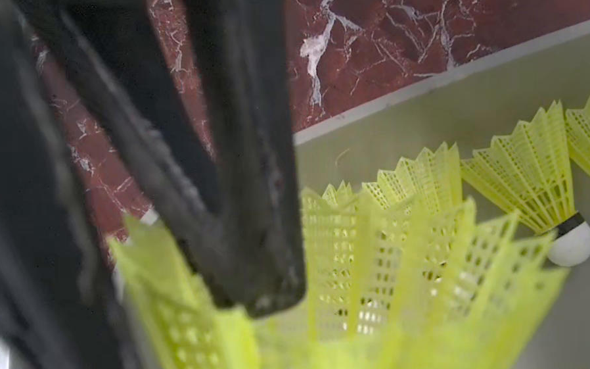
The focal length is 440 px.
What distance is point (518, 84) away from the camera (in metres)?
0.262

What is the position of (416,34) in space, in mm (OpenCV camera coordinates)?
(96, -107, 359)

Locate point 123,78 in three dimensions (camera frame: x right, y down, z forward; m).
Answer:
(-0.028, -0.016, 0.078)

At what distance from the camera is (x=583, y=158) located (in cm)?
24.9

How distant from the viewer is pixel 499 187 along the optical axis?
0.244 m

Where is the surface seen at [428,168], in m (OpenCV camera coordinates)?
(0.071, -0.007, 0.233)

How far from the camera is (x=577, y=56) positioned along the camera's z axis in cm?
25.5

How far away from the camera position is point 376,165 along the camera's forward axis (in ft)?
0.920

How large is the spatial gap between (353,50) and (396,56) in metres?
0.034

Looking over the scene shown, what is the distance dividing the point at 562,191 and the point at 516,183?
0.079 ft

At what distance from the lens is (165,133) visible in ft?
0.240

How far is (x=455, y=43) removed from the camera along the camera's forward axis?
346 mm

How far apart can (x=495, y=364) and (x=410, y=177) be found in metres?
0.182

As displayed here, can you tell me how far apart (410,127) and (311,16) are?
17.0 cm

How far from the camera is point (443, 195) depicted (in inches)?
9.31

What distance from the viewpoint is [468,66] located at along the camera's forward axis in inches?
9.97
